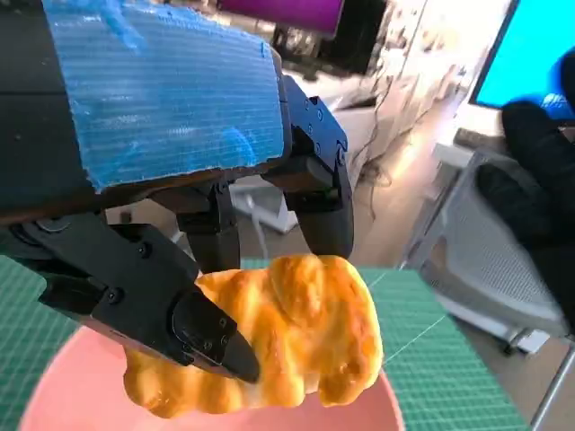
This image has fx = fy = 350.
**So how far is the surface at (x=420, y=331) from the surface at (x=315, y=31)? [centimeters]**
Approximately 135.2 centimeters.

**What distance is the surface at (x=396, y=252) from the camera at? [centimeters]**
The camera is 176.1 centimeters from the surface at (x=396, y=252).

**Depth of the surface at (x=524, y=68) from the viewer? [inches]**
Approximately 35.2 inches.

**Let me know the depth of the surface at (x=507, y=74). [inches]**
The surface at (x=507, y=74) sits about 35.9 inches away.

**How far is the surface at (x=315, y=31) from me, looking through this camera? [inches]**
Roughly 55.9 inches from the viewpoint.

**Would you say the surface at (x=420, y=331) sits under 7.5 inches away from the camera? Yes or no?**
no

